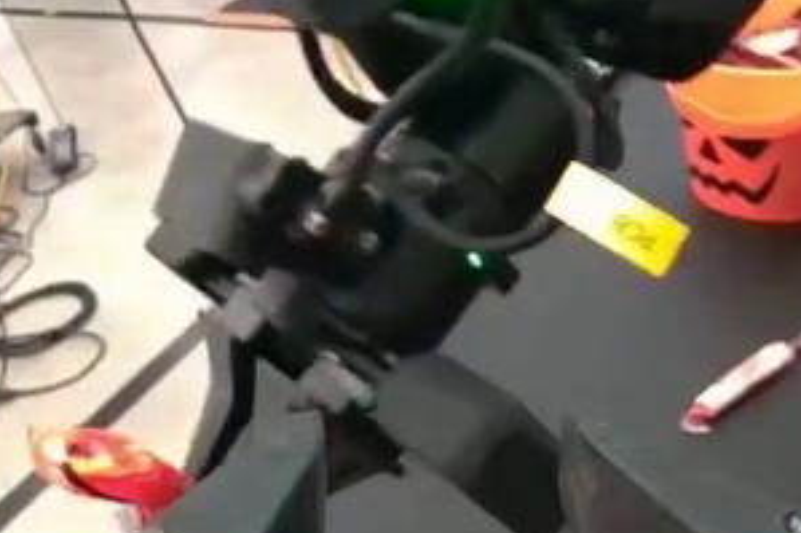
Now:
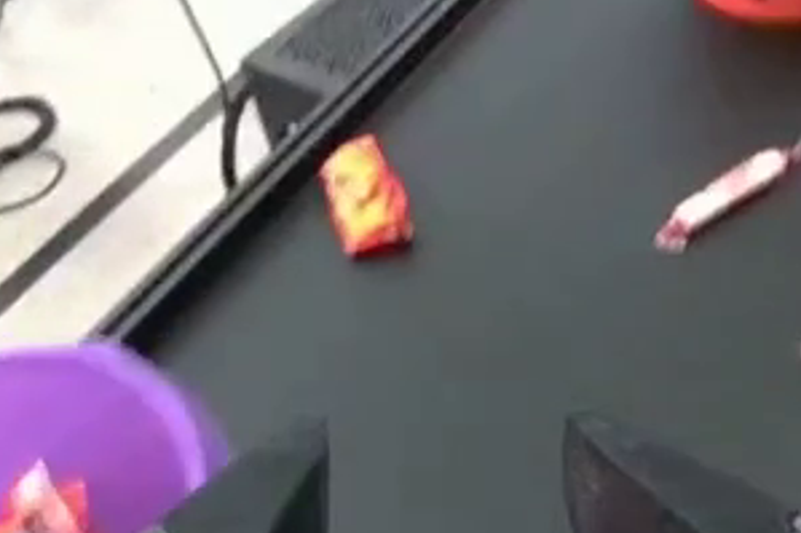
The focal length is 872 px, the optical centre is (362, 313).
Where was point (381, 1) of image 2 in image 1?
hidden
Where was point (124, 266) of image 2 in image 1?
[162, 442]
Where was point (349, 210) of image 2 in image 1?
hidden
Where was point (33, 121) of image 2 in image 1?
[75, 305]
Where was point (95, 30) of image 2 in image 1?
[134, 218]
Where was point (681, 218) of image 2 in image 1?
[703, 404]
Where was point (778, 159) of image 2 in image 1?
[785, 349]
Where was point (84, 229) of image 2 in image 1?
[123, 406]
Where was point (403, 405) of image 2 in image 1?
out of view
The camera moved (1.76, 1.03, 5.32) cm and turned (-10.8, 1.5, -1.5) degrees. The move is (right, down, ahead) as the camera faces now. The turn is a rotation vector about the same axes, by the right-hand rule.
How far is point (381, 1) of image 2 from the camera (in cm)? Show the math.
In image 1: hidden, so can't triangulate
Depth by eye ≈ 108.7 cm
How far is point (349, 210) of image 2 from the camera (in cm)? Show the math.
In image 1: hidden, so can't triangulate
Depth by eye ≈ 45.2 cm
